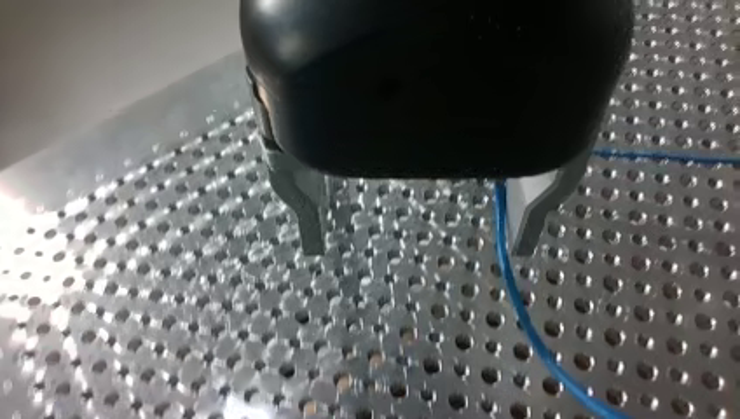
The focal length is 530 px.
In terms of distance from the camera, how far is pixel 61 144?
36.3cm

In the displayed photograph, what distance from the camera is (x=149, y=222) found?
32.1 cm

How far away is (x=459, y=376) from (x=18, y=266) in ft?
0.86

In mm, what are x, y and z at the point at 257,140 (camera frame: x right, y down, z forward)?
(-78, -56, 347)

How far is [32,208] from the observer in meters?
0.34

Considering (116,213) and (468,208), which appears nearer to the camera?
(468,208)

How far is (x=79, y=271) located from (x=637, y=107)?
13.75 inches

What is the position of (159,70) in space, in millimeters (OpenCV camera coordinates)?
(-160, -115, 394)

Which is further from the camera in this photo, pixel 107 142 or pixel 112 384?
pixel 107 142

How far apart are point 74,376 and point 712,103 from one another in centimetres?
39.7

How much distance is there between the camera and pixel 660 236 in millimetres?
282

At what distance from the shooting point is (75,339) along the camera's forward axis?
286mm

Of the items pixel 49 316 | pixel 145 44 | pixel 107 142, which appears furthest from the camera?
pixel 145 44

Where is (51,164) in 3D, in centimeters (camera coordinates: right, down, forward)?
(-21.6, -4.1, 35.4)

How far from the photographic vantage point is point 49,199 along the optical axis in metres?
0.34

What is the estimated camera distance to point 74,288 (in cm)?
30.3

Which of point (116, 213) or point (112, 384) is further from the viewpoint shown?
point (116, 213)

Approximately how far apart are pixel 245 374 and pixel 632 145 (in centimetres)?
25.4

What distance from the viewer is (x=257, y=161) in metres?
0.34

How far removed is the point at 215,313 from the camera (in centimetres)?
28.5

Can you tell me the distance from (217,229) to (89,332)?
0.09m

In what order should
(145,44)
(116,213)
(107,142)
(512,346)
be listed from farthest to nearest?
(145,44), (107,142), (116,213), (512,346)

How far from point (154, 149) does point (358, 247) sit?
0.16 m
